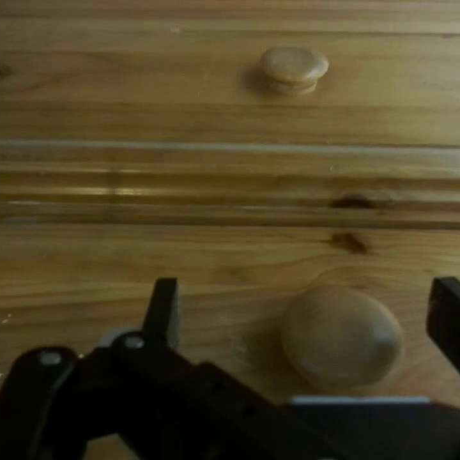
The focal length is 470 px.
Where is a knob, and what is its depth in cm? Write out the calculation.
Location: (342, 337)
Opposite edges: (292, 300), (386, 375)
Size in pixels = √((386 − 292)² + (375 − 300)²) = 120 px
Physical size ≈ 4.6 cm
Depth = focal length × physical size ÷ size in pixels = 470 × 4.6 ÷ 120 = 18.0 cm
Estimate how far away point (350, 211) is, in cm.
24.6
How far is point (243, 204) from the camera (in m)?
0.250
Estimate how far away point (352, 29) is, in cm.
39.0
